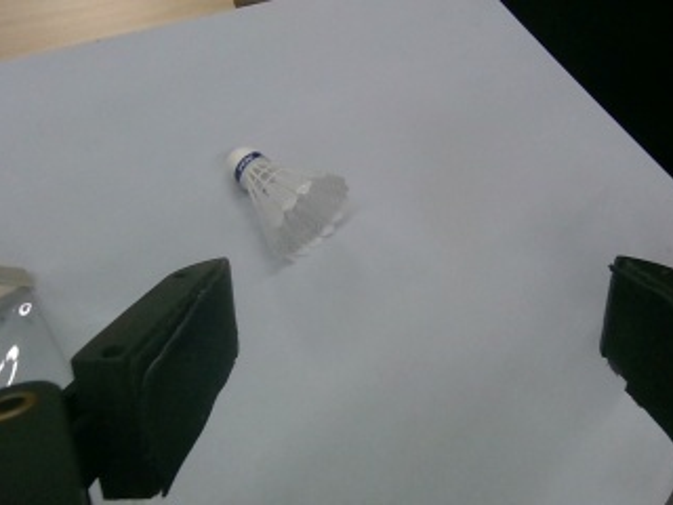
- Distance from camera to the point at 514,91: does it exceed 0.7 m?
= no
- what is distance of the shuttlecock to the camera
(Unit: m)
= 0.264
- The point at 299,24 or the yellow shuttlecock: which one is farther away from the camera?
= not in frame
